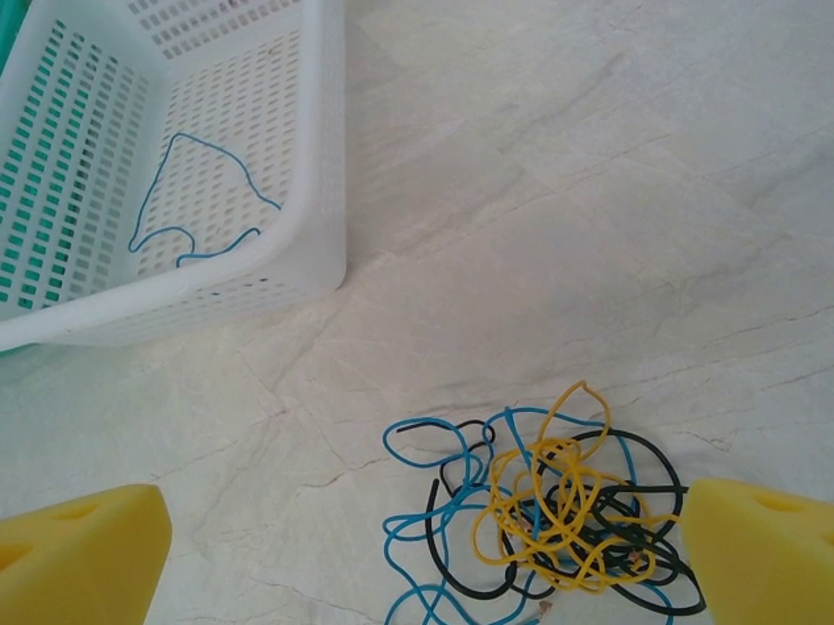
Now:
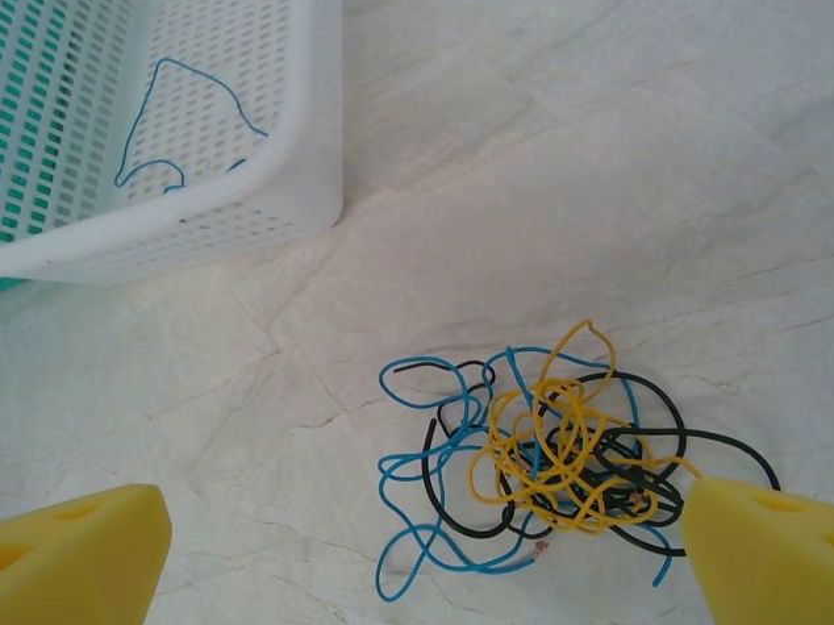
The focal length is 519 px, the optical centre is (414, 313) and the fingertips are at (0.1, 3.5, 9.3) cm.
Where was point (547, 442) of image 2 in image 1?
[547, 501]
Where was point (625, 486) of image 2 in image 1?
[624, 544]
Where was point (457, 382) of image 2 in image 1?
[457, 441]
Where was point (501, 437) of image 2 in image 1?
[503, 496]
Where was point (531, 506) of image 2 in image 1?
[534, 565]
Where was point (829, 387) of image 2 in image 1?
[816, 442]
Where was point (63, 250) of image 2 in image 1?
[83, 320]
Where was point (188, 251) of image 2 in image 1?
[198, 315]
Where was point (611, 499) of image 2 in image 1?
[610, 557]
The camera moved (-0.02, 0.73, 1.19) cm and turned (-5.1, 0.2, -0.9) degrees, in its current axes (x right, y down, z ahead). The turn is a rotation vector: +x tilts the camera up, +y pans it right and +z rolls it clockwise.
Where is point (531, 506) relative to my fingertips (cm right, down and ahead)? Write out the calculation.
In image 1: (534, 565)
Lens distortion: small
Without the rotation = (534, 565) rotated by (5.1, -0.2, 0.9) degrees = (524, 512)
Parallax in x = 524 - 531 = -7 px, too small to triangulate
Depth ≈ 20.6 cm
Right of the camera = (x - centre x) × depth / focal length = (531 - 414) × 20.6 / 519 = 4.6 cm
Down from the camera = (y - centre y) × depth / focal length = (506 - 313) × 20.6 / 519 = 7.7 cm
Offset = (right, down, depth) - fingertips = (4.6, 7.7, 20.6) - (0.1, 3.5, 9.3) = (4.5, 4.2, 11.3) cm
Between the fingers? no
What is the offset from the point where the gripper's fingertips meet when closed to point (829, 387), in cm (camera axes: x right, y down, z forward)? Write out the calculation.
In image 1: (816, 442)
Lens distortion: small
Without the rotation = (816, 442) rotated by (5.1, -0.2, 0.9) degrees = (804, 400)
Parallax in x = 804 - 829 = -25 px
Pixels from centre = 804 - 414 = 390 px
Depth = (focal length × move right - pixels from centre × move ahead) / parallax = (519 × (-0.02) - 390 × 1.19) / (-25) = (-10.38 - 464.1) / (-25) = -474.48 / (-25) = 19.0 cm
Right of the camera ≈ 15.4 cm
Down from the camera ≈ 2.7 cm
Offset = (right, down, depth) - fingertips = (15.4, 2.7, 19.0) - (0.1, 3.5, 9.3) = (15.3, -0.8, 9.7) cm
Between the fingers? no
